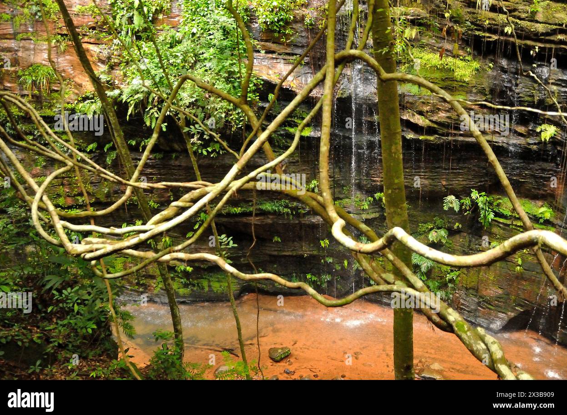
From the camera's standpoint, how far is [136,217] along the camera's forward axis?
8.63 meters

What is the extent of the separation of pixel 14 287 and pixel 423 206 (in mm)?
8156

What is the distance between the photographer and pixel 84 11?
821cm

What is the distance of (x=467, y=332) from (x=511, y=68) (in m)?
8.52

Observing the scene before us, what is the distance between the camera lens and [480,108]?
8.04m

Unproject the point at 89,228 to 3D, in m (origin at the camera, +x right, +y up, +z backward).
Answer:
(-1.28, -0.14, -2.34)

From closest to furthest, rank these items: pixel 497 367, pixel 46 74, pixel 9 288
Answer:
1. pixel 497 367
2. pixel 9 288
3. pixel 46 74

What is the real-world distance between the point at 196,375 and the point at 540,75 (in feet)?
30.0

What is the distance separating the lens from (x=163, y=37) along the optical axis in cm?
797

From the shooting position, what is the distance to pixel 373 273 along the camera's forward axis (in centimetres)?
267

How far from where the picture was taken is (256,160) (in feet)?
28.4

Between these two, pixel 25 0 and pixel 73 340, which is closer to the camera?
pixel 73 340

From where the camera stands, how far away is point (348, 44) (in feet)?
8.57

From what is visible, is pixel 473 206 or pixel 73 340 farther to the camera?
pixel 473 206

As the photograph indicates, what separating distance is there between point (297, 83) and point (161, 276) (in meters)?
5.61

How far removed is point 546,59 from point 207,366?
927 cm

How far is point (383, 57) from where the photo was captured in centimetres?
323

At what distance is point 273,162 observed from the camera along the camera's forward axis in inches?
95.5

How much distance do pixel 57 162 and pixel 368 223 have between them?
734 centimetres

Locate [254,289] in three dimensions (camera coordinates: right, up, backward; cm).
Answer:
(-73, -205, -893)

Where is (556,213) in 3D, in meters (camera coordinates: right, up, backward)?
(5.85, -0.13, -7.67)

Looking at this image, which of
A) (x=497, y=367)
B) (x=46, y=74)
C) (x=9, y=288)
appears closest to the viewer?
(x=497, y=367)

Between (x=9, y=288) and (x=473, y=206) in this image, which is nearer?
(x=9, y=288)
